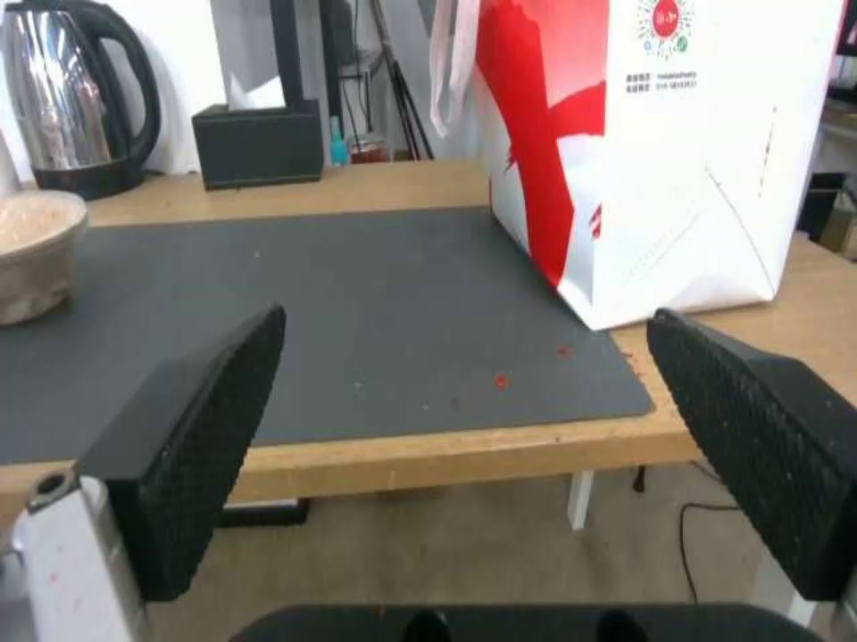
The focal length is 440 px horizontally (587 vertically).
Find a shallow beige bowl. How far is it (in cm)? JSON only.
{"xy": [30, 253], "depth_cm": 37.9}
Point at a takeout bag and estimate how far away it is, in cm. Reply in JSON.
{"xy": [661, 152], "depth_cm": 35.1}
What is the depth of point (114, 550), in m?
0.063
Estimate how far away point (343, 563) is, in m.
1.164
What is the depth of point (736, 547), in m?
1.207
